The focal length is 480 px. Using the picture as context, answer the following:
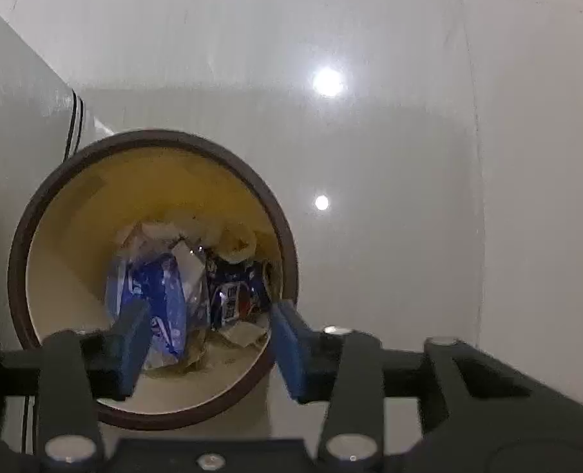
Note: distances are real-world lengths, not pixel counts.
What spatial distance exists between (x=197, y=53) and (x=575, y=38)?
25.06 inches

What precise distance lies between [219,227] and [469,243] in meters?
0.332

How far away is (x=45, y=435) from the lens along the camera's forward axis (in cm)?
5.6

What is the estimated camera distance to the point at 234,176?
38.2 cm

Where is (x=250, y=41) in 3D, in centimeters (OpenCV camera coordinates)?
(-5.6, -28.9, 67.1)

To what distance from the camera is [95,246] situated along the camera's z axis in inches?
19.24

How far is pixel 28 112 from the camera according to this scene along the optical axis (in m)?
0.503

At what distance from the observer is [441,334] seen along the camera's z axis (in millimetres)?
603

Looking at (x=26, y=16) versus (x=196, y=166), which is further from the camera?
(x=26, y=16)

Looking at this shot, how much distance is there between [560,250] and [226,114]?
1.706 ft

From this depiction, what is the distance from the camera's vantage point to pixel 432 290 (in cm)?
61.1

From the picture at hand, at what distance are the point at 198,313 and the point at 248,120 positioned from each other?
28.7 cm

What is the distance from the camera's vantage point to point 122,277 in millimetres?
504

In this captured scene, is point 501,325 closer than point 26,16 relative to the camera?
Yes

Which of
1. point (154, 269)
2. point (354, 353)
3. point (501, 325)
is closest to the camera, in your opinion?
point (354, 353)

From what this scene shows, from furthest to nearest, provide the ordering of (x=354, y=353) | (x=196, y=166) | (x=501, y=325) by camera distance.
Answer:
(x=501, y=325) > (x=196, y=166) > (x=354, y=353)

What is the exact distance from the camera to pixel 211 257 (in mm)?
553

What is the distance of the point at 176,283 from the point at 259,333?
0.430ft

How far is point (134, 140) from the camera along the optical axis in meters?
0.380

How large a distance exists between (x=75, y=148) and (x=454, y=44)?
1.956 feet

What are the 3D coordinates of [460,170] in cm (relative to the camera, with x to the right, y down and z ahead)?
(23.7, -8.7, 63.4)

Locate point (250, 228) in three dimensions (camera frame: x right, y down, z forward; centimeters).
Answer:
(-4.6, -0.9, 53.4)

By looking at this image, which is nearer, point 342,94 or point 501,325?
point 501,325
